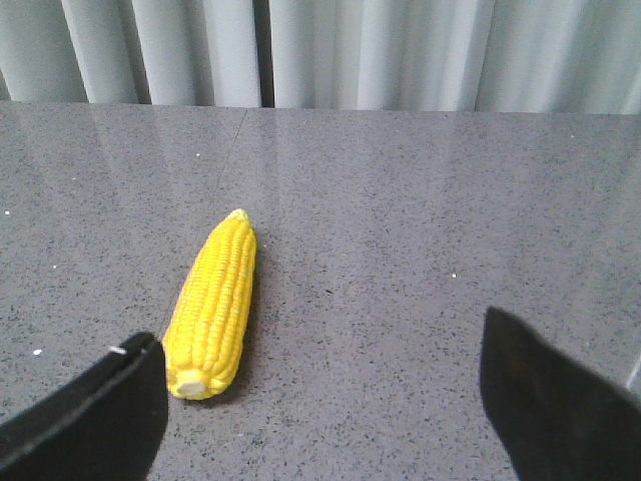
Is the target, the corn, left or right of where the fingers are?

left

I need the approach-axis distance from the fingertips to the corn. In cm, please. Digits only.

16.0

